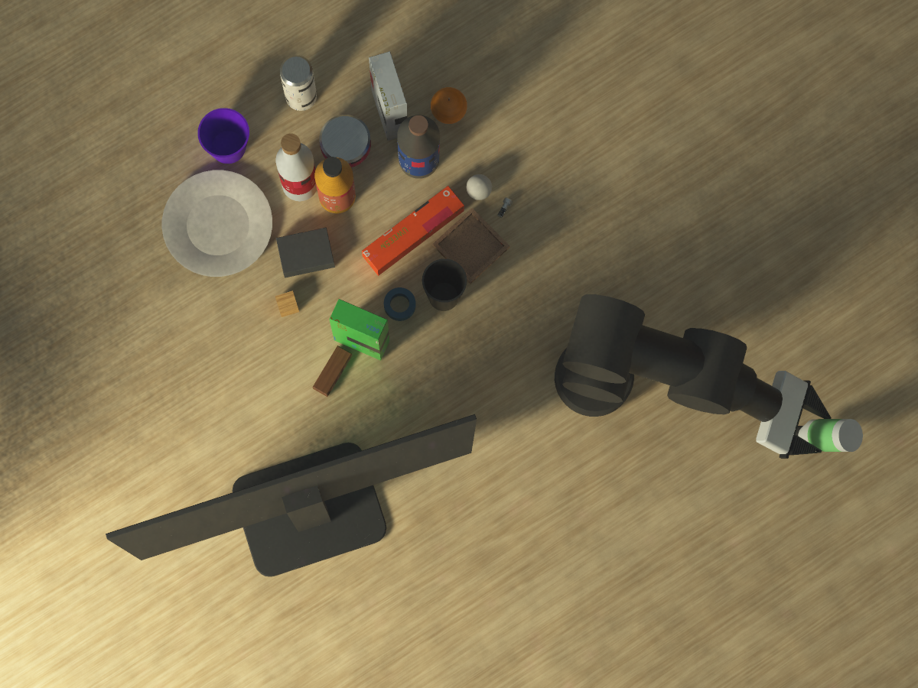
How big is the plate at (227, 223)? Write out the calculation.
Actual size ≈ 18.0 cm
Endpoints: (162, 223), (271, 223)
Size in the image = 271 - 162 = 109 px
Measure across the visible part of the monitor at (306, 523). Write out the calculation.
Actual size ≈ 16.9 cm
Endpoints: (286, 462), (319, 561)
Size in the image = sqrt((319 - 286)^2 + (561 - 462)^2) = 104 px
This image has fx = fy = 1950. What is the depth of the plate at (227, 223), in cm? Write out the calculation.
Distance from the camera = focal length * actual size / size in the image = 1950 * 18.0 / 109 = 322.0 cm
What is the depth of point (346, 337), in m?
3.133
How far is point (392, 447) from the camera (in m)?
2.769
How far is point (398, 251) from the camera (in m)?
3.199
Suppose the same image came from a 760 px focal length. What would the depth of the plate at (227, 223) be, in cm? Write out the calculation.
Distance from the camera = focal length * actual size / size in the image = 760 * 18.0 / 109 = 125.5 cm
